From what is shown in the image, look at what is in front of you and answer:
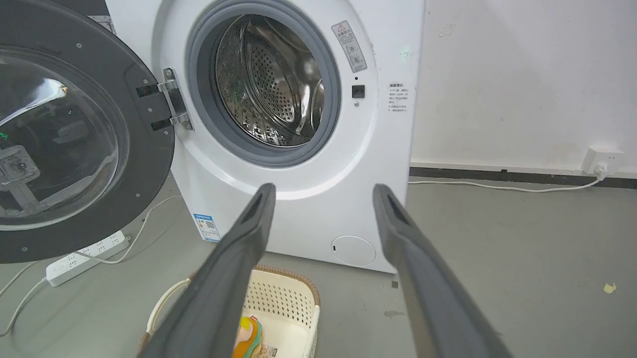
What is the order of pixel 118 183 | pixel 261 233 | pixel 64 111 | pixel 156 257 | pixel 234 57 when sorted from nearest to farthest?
pixel 261 233
pixel 64 111
pixel 118 183
pixel 234 57
pixel 156 257

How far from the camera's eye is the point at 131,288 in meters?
0.696

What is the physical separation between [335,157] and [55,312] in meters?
0.895

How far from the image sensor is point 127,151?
491 mm

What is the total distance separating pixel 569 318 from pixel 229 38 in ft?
3.207

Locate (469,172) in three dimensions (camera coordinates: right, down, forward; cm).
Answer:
(60.9, -1.4, 96.8)

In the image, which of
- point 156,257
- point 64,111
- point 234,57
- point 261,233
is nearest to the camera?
point 261,233

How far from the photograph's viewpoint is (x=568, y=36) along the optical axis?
2.202ft

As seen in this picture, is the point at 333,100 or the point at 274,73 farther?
the point at 274,73

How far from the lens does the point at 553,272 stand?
1.963 ft

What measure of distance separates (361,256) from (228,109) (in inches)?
20.01

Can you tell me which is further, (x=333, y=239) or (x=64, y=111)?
(x=333, y=239)

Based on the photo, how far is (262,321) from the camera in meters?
0.567

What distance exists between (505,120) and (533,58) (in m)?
0.204

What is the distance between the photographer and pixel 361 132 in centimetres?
46.7

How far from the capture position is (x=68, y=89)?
385mm

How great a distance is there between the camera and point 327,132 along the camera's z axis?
489 millimetres

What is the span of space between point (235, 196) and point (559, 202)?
3.498ft

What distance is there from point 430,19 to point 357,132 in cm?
56.5

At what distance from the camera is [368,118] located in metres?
0.449

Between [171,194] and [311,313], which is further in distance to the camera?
[171,194]

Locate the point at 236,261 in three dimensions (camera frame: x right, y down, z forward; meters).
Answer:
(-0.025, 0.027, 0.076)

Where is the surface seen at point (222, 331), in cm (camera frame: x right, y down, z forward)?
(-2.4, 4.0, 6.1)
